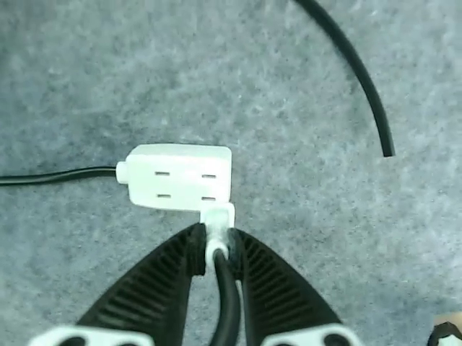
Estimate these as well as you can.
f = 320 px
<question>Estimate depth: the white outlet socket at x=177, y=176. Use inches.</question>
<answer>5.9 in</answer>
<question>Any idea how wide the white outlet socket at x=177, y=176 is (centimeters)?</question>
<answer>3.1 cm</answer>
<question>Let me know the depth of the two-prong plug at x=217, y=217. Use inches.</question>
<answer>5.6 in</answer>
